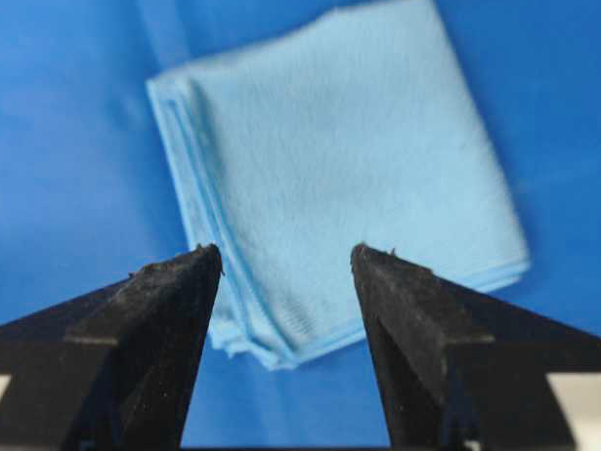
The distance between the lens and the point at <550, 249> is 12.2 in.
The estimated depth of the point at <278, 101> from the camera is 12.5 in.
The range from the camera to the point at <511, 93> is 12.7 in.
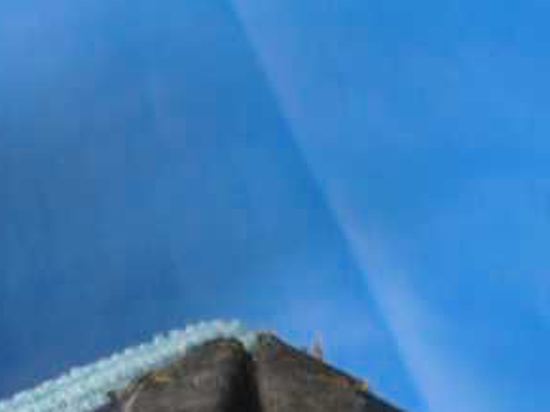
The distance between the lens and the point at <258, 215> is 13.4 in.
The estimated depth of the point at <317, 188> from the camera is 13.5 in.
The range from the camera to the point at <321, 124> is 13.8 in.
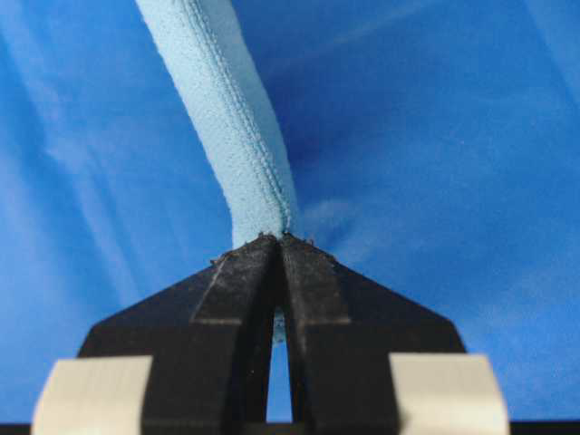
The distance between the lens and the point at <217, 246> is 12.1 in.
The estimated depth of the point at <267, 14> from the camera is 12.4 in.
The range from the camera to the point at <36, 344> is 12.1 in.
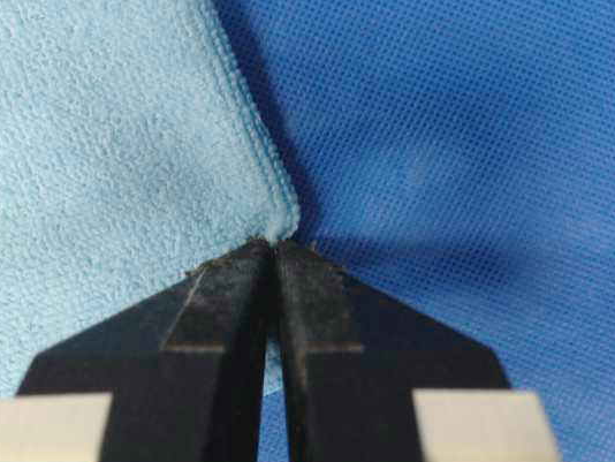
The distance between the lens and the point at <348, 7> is 5.3 in.
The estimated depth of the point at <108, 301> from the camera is 6.2 in.
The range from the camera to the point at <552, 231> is 5.7 in.
